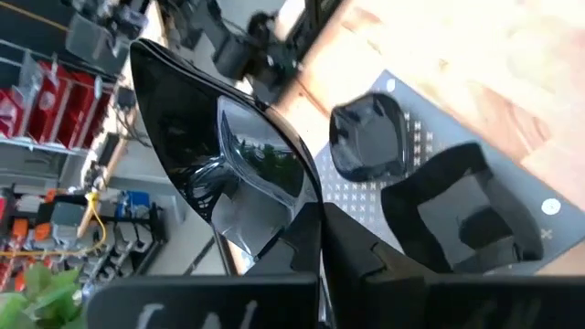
Depth-wise, the spot at (260, 249) or the spot at (22, 242): which comes first?
=> spot at (260, 249)
How far does the spot at (0, 172) lie from the point of view of this shot? Use m. Just the number.
=> 4.0
Report the depth value at the spot at (194, 238). Use m. Just the number.
=> 2.6
Tell me how far into the scene the spot at (111, 265) sits, measured from the camera. Use m. Just the number.
=> 2.8
Depth ordering question: the spot at (187, 132) in front of the spot at (70, 201) relative to the camera? Reply YES or NO.
=> YES.
Distance from the spot at (194, 238) to the spot at (260, 249)? Use m. Just the number.
=> 2.7
